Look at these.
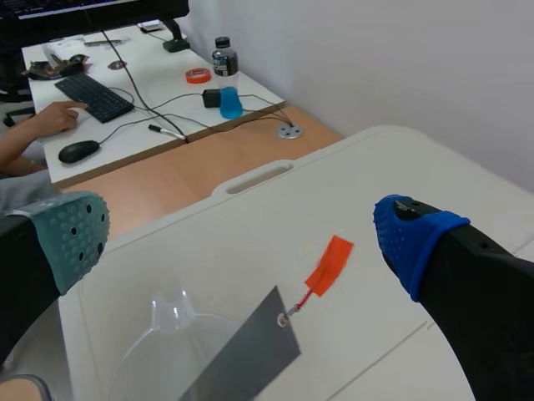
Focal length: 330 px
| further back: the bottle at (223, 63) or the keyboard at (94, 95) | the keyboard |
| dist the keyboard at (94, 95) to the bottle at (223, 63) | 51.2 cm |
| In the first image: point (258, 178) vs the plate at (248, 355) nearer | the plate at (248, 355) |
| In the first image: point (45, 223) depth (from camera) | 8.5 cm |
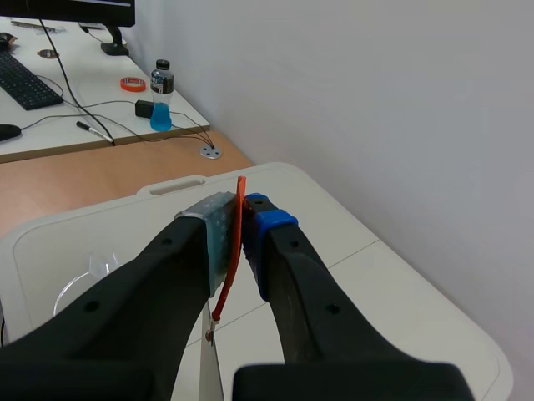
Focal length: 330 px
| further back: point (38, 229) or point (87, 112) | point (87, 112) |
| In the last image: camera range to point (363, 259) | 56.8 cm |
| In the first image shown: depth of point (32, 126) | 91.6 cm |
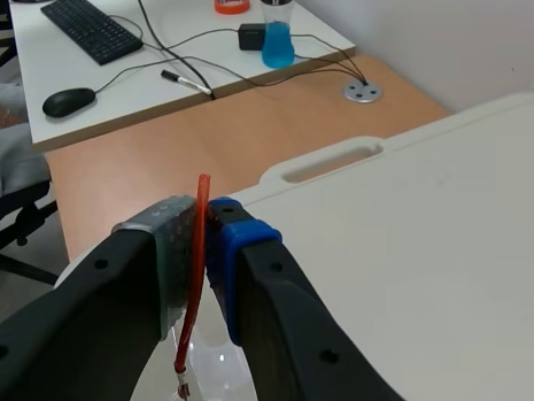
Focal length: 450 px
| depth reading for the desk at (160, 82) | 90.9 cm |
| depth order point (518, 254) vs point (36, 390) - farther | point (518, 254) |
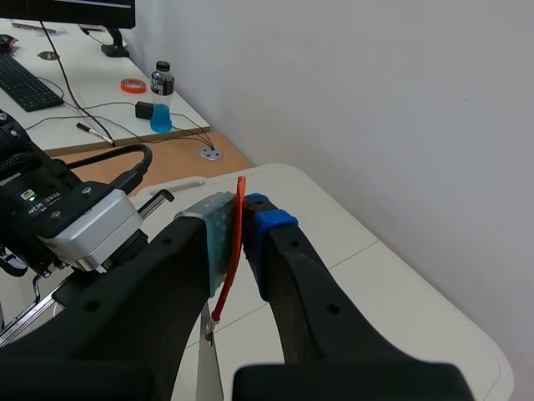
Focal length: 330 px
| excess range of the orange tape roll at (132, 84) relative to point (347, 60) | 54.3 cm |
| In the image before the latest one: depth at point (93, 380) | 7.8 cm |
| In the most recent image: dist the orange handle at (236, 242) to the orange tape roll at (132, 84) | 131.3 cm |
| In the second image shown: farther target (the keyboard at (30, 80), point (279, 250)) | the keyboard at (30, 80) |
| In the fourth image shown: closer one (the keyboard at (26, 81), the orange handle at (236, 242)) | the orange handle |
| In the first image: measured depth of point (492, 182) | 44.2 cm |
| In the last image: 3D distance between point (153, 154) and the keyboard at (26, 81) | 53.4 cm |
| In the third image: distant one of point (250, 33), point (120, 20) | point (120, 20) |
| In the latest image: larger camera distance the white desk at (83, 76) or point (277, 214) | the white desk at (83, 76) |
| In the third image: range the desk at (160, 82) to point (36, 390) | 90.8 cm |
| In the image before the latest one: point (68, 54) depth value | 100.8 cm |
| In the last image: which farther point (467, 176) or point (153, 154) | point (153, 154) |
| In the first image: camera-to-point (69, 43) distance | 148.5 cm |
